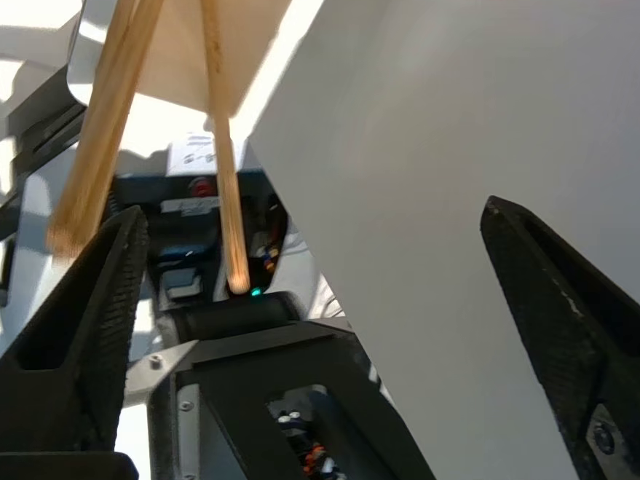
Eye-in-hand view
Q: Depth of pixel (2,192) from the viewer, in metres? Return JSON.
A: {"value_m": 0.774}
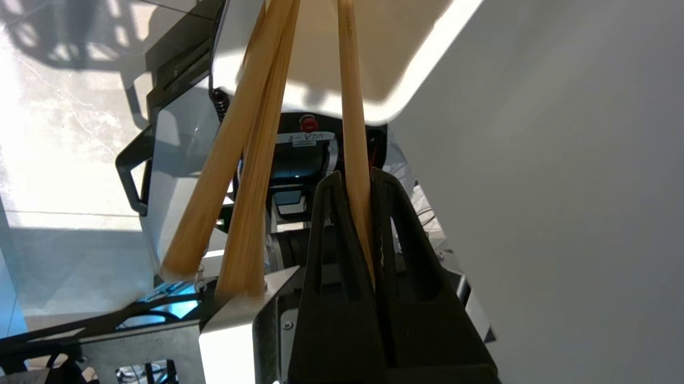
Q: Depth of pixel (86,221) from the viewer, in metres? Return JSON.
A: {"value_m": 0.981}
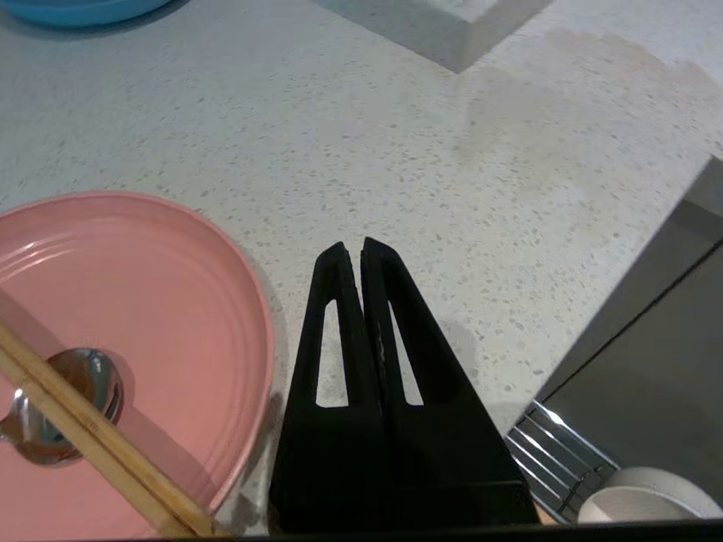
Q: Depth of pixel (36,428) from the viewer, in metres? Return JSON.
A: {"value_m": 0.205}
